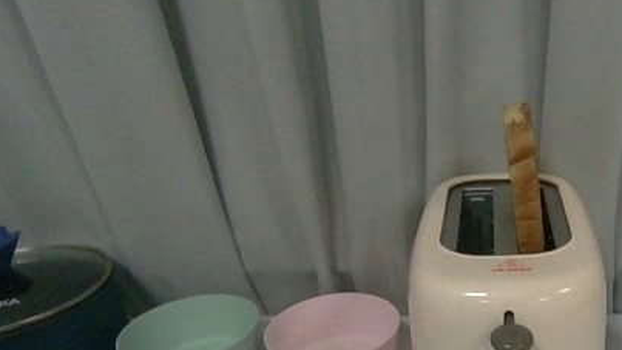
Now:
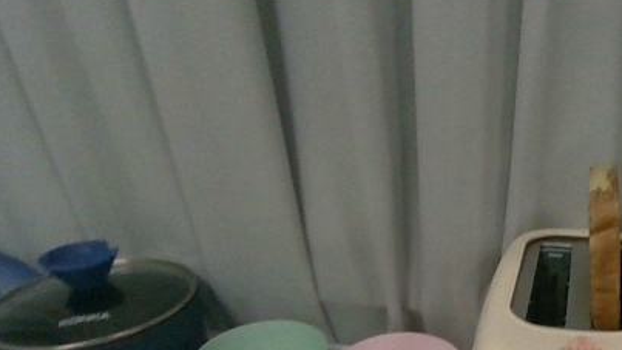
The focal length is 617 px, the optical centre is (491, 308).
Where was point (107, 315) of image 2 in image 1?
[16, 301]
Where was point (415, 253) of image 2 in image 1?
[340, 212]
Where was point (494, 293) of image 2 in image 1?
[423, 232]
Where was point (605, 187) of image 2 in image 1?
[519, 119]
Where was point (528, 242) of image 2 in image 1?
[450, 188]
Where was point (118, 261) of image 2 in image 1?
[20, 249]
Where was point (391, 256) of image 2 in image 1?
[315, 217]
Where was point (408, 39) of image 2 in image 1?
out of view
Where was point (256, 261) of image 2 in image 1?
[175, 236]
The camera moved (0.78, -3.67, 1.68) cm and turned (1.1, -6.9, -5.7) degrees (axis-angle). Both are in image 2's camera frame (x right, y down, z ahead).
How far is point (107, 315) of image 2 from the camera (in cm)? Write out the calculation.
Same point in image 1: (16, 301)
Lens distortion: too large to triangulate
Depth by eye ≈ 51.8 cm
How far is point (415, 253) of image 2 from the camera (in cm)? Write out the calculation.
Same point in image 1: (340, 212)
Lens distortion: small
With the camera's turn undone = (340, 212) rotated by (-1.1, 6.9, 5.7) degrees = (426, 215)
Parallax in y = 215 - 253 = -38 px
Pixels from centre = 215 - 308 = -93 px
Depth = (focal length * move down - pixels from centre * move ahead) / parallax = (617 * (-3.67) - (-93) * 1.68) / (-38) = (-2264.39 - (-156.24)) / (-38) = -2108.15 / (-38) = 55.5 cm
